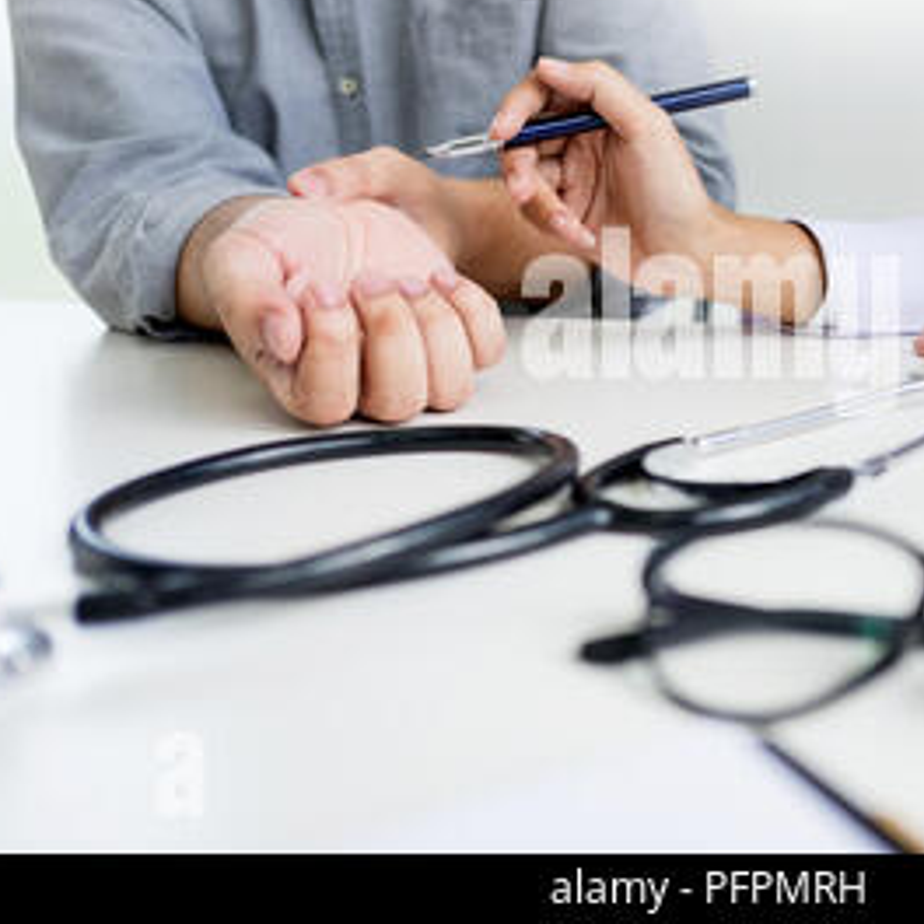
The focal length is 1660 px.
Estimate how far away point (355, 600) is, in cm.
34.9
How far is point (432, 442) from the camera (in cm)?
44.1
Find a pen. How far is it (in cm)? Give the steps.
Location: (596, 120)
Edge pixels: (425, 155), (754, 85)
Apparent span = sqrt((754 - 425)**2 + (155 - 85)**2) = 336 px
True span ~ 11.8 cm
Depth = focal length * true span / apparent span = 1660 * 11.8 / 336 = 58.3 cm
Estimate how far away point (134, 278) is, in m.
0.598
